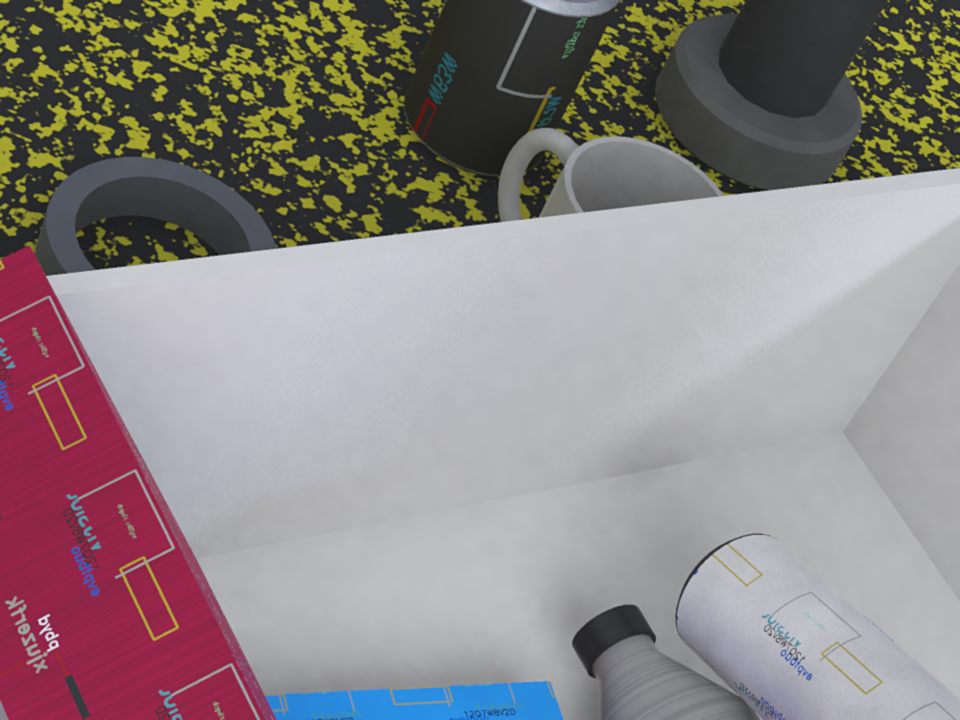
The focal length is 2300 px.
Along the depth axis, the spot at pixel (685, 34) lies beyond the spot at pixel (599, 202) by 16 centimeters.
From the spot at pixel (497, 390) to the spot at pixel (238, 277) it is 16 centimeters.
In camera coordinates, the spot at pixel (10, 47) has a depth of 106 centimeters.
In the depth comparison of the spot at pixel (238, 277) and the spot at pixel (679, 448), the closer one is the spot at pixel (238, 277).
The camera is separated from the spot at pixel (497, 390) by 90 centimeters.
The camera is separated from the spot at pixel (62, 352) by 63 centimeters.
